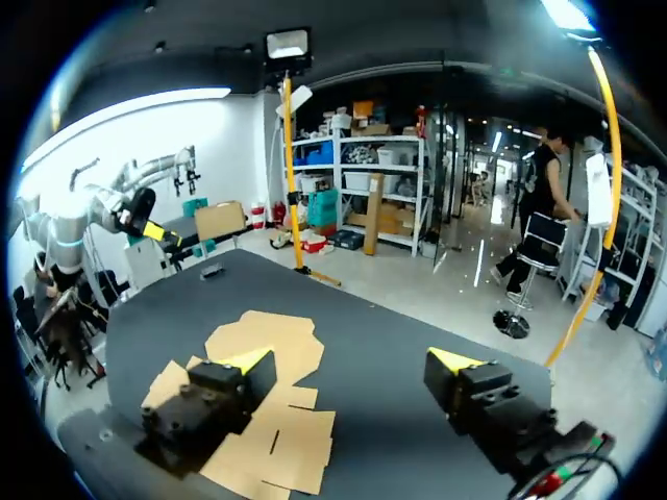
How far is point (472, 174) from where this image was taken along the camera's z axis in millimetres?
4276

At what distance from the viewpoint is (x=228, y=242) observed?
9.631ft

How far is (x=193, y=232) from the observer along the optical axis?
1201 millimetres

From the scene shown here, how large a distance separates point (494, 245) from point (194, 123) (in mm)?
5025

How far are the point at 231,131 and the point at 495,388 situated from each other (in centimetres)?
384.5

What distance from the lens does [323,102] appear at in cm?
296.6

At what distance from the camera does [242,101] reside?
248.5cm

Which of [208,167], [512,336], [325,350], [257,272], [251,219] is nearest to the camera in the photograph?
[325,350]

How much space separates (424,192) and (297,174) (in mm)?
1983

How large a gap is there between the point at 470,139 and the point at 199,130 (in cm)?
536.2

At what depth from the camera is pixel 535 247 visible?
1.195 m

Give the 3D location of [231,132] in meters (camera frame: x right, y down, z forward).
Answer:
(-1.845, -2.124, 2.603)

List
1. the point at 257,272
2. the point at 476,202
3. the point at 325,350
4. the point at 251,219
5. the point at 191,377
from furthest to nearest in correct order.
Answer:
1. the point at 476,202
2. the point at 251,219
3. the point at 257,272
4. the point at 325,350
5. the point at 191,377

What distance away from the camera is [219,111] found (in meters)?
2.268

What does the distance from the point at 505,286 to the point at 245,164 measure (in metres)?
4.072

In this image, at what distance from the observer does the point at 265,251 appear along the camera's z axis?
277.7 cm

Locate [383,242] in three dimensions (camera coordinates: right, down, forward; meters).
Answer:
(0.477, -0.349, 3.010)

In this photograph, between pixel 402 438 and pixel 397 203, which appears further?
pixel 397 203

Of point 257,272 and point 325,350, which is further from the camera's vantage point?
point 257,272

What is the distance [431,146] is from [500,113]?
2.482 m

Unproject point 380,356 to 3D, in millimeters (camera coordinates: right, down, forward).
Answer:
(62, 173, 395)

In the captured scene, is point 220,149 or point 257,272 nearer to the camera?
point 257,272

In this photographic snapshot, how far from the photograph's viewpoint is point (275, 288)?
614 mm
